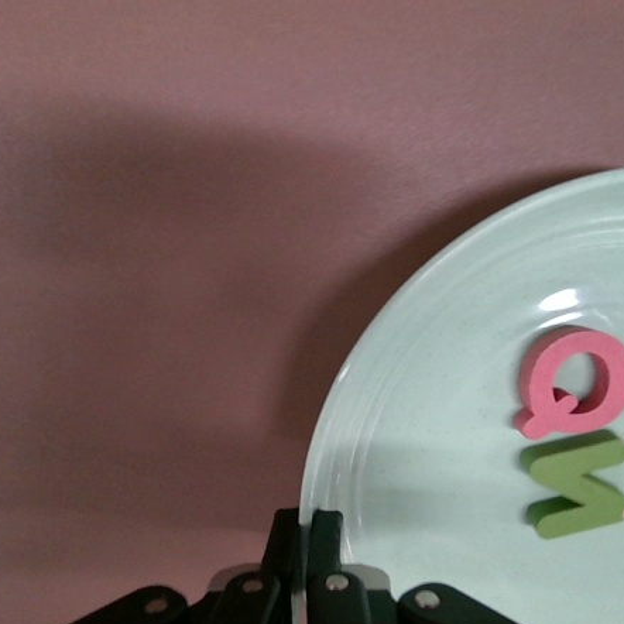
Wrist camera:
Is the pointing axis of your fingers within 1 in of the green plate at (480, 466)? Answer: No.
